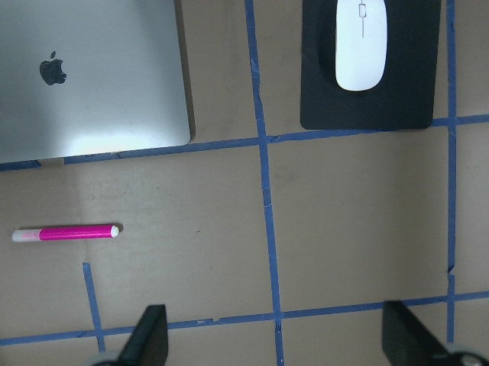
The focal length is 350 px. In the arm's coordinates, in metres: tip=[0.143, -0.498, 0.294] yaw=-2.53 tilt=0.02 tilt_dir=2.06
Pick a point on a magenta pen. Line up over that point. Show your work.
Magenta pen: pixel (95, 232)
Where the gripper would land: (256, 202)
Error right in the picture ≈ -0.205 m
Error up in the picture ≈ -0.032 m
Picture right, in the arm's axes = (cos(yaw), sin(yaw)) = (cos(-2.53), sin(-2.53)) = (-0.819, -0.574)
Picture up, in the arm's axes = (-sin(yaw), cos(yaw)) = (0.574, -0.819)
Move = error right · picture right + error up · picture up = -0.205 · (-0.819, -0.574) + (-0.032) · (0.574, -0.819) = (0.150, 0.144) m
Target = tip + move = (0.143, -0.498) + (0.150, 0.144) = (0.293, -0.354) m
Distance to move = √(0.150² + 0.144²) = 0.208 m
Lined up before the move (within 0.02 m)? 0.208 ≥ 0.02, so no
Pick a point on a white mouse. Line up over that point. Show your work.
White mouse: pixel (361, 18)
Where the gripper would land: (256, 202)
Error right in the picture ≈ 0.122 m
Error up in the picture ≈ 0.216 m
Picture right, in the arm's axes = (cos(yaw), sin(yaw)) = (cos(-2.53), sin(-2.53)) = (-0.819, -0.574)
Picture up, in the arm's axes = (-sin(yaw), cos(yaw)) = (0.574, -0.819)
Move = error right · picture right + error up · picture up = 0.122 · (-0.819, -0.574) + 0.216 · (0.574, -0.819) = (0.024, -0.247) m
Target = tip + move = (0.143, -0.498) + (0.024, -0.247) = (0.167, -0.745) m
Distance to move = √(0.024² + (-0.247)²) = 0.248 m
Lined up before the move (within 0.02 m)? 0.248 ≥ 0.02, so no
